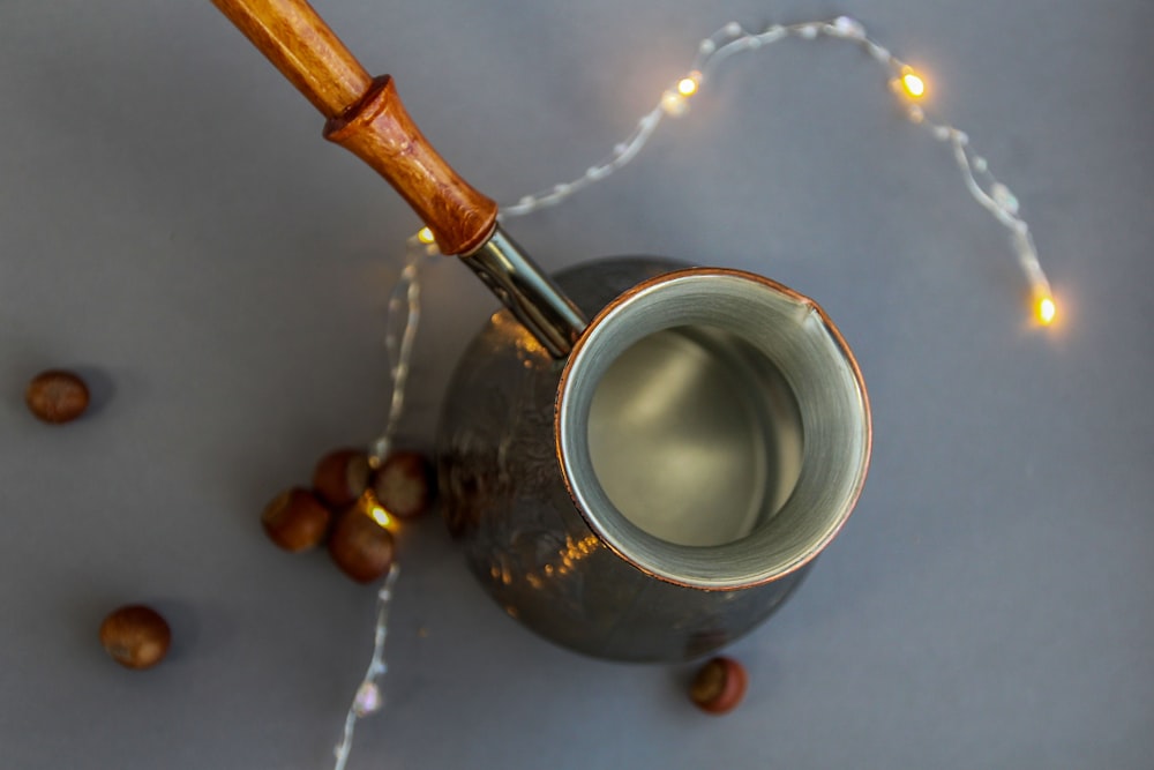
Query: Out of the hazelnut located at (361, 543) and the copper rim of pot located at (802, 374), which is closer in?
Result: copper rim of pot
Query: Depth estimate for the silver metal container located at (652, 458), please. (Unit: cm) Digits only.
Result: 34.7
Query: depth of the spot at (186, 513)
(Unit: cm) Digits only.
Result: 40.6
